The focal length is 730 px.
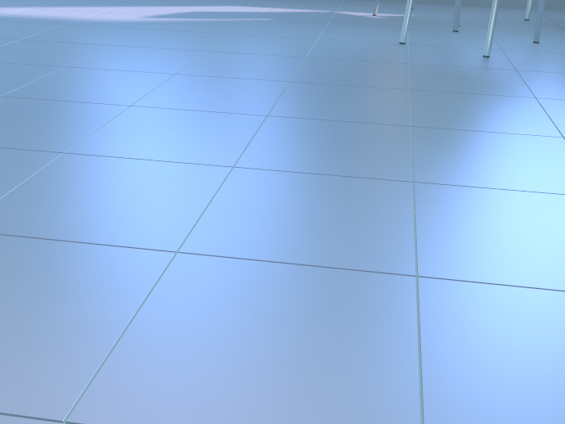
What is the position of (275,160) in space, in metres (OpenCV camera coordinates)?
(-0.01, -0.10, 1.48)

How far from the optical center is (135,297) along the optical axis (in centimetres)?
95

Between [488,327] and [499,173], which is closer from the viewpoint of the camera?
[488,327]

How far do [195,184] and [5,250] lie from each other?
0.38 metres

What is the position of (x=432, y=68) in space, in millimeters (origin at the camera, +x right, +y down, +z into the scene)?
(496, -476, 2389)

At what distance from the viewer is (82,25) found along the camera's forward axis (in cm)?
297

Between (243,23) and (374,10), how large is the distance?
0.73 m

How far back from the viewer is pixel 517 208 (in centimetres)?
128

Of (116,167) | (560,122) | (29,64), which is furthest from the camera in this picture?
(29,64)

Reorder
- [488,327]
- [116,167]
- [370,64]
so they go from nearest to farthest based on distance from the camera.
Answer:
[488,327] < [116,167] < [370,64]

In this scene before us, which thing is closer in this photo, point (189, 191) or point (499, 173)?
point (189, 191)

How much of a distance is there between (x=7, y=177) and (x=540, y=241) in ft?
3.10

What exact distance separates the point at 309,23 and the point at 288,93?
1332mm

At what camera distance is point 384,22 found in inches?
131

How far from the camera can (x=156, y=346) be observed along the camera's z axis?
2.80 feet

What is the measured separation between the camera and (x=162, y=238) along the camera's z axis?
44.2 inches

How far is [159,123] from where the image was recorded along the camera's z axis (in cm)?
170

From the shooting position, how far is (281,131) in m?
1.67

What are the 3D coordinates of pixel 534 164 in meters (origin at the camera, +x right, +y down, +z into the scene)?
(0.52, -0.10, 1.51)

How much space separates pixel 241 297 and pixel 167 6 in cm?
293

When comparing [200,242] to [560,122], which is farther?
[560,122]

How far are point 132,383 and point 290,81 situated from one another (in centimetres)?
149

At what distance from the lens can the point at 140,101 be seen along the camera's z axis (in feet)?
6.14
